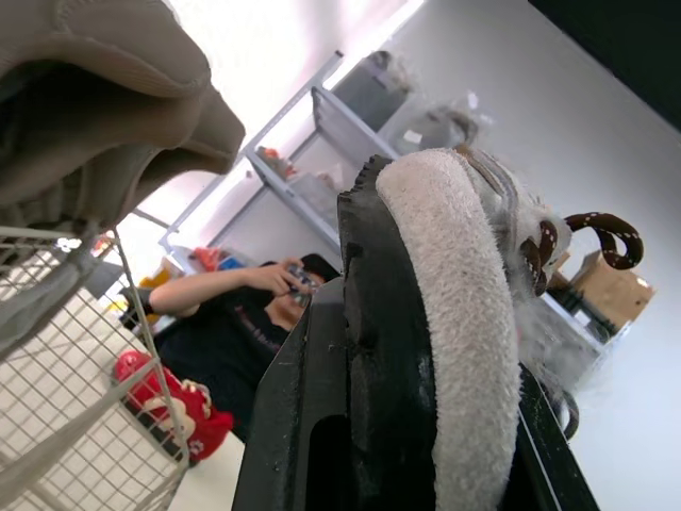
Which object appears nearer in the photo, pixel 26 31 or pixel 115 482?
pixel 26 31

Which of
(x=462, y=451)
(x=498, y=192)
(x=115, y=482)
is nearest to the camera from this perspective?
(x=462, y=451)

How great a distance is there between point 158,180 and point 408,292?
21.0 cm

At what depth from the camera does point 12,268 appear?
179mm

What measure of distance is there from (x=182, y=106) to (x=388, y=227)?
10.4cm

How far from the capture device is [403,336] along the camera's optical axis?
0.061m

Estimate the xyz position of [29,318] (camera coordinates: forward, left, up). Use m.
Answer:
(0.183, 0.140, -0.029)

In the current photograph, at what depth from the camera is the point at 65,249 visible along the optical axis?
19.7cm

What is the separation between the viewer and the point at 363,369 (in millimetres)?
60

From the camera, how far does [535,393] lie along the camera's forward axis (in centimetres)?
6.7

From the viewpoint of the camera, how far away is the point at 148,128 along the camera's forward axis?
143 millimetres

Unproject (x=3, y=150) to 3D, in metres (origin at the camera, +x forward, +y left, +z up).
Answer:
(0.131, 0.108, 0.033)

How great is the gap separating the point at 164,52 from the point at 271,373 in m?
0.110

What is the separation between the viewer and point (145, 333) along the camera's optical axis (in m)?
0.226

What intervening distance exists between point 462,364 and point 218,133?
0.191 metres

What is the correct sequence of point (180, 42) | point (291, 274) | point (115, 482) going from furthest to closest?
point (291, 274) > point (115, 482) > point (180, 42)

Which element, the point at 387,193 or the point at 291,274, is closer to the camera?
the point at 387,193

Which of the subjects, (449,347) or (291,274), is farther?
(291,274)

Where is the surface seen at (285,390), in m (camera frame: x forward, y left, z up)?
(0.064, 0.009, -0.021)

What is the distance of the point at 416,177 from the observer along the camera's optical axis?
0.069 m

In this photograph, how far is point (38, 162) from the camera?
136 mm
